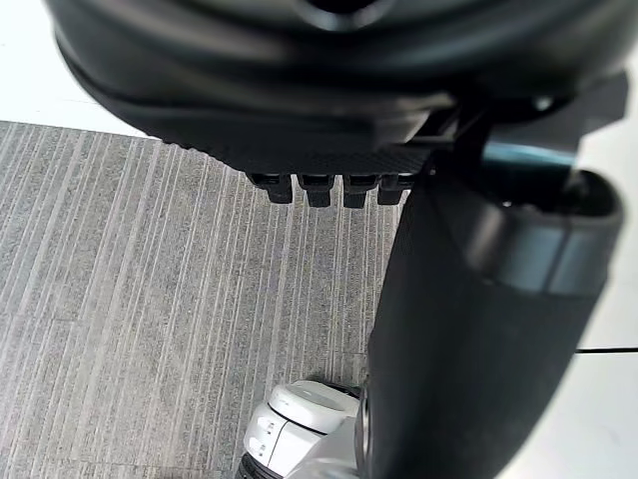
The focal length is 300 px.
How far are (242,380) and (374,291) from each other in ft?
1.056

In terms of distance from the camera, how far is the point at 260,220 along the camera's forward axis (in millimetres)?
677

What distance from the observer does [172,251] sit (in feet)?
2.098

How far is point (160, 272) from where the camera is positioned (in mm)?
624

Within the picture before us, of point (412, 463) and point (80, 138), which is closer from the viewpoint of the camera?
point (412, 463)

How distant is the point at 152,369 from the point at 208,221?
31.1cm

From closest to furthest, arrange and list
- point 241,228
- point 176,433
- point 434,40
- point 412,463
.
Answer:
point 434,40 → point 412,463 → point 176,433 → point 241,228

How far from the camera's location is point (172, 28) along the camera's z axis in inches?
1.53

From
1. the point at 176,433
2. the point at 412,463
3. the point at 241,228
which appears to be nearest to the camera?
the point at 412,463

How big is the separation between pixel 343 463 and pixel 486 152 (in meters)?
0.262

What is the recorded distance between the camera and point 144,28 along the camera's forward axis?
1.54 inches

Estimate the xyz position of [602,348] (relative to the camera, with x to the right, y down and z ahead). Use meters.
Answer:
(0.211, 0.081, 0.206)

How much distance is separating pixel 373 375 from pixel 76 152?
0.869 m

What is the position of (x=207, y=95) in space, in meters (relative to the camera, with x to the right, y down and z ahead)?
(-0.016, -0.020, 0.044)

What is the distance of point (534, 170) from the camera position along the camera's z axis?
0.041 m

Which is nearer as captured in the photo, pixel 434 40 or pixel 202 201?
pixel 434 40

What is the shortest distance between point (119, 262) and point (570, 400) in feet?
2.411

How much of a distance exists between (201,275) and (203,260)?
1.27 inches

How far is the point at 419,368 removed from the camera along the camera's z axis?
0.174 feet

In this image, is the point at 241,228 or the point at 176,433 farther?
the point at 241,228

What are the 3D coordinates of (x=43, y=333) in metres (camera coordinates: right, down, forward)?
(-0.520, 0.178, 0.571)

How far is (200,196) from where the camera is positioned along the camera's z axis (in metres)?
0.685

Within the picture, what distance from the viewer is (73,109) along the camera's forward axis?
655 millimetres
